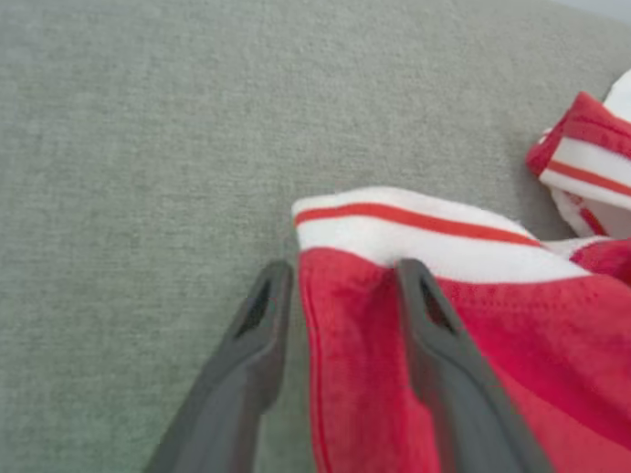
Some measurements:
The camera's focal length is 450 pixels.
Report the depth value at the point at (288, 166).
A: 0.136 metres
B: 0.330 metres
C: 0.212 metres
A: 0.136 metres
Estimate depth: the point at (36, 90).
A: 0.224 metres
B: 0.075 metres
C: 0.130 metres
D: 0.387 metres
C: 0.130 metres
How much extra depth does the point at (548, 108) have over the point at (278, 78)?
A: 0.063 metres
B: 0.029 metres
B: 0.029 metres
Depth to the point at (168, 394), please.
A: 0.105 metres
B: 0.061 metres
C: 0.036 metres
A: 0.105 metres
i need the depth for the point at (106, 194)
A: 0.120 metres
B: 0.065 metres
A: 0.120 metres
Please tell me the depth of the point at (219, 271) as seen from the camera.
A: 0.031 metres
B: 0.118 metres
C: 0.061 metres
B: 0.118 metres
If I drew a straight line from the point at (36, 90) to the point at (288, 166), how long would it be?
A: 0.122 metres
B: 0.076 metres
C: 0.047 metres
B: 0.076 metres
